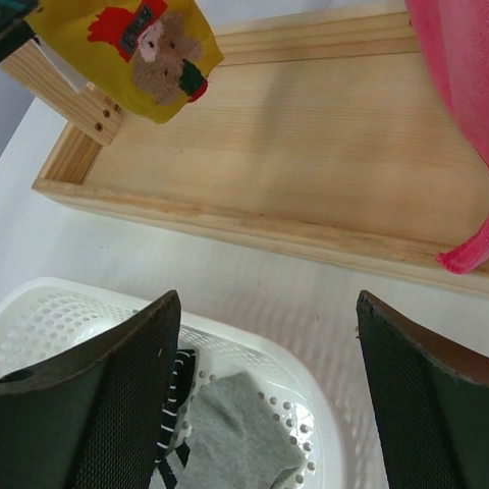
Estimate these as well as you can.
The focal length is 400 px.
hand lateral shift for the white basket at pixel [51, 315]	213 mm to the left
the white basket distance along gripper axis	119 mm
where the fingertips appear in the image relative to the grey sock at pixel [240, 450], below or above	above
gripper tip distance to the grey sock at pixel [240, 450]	188 mm
